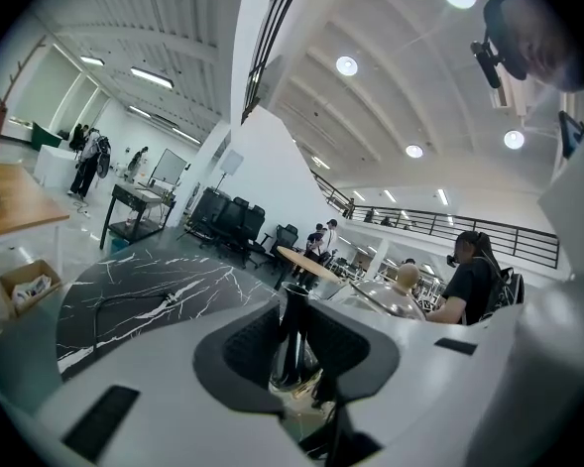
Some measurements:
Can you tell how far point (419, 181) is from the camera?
From the lens, point (419, 181) is about 175.0 in away.
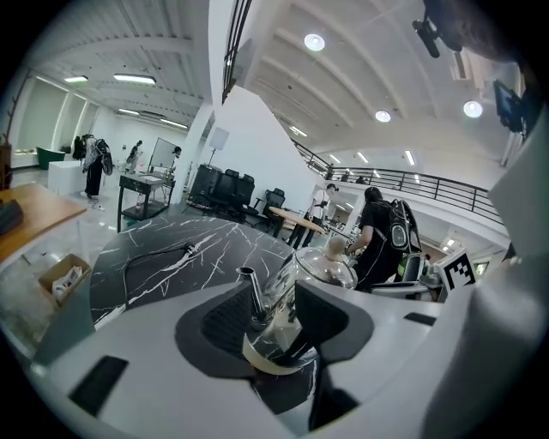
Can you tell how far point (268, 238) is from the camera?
From the lens, point (268, 238) is about 29.5 in away.
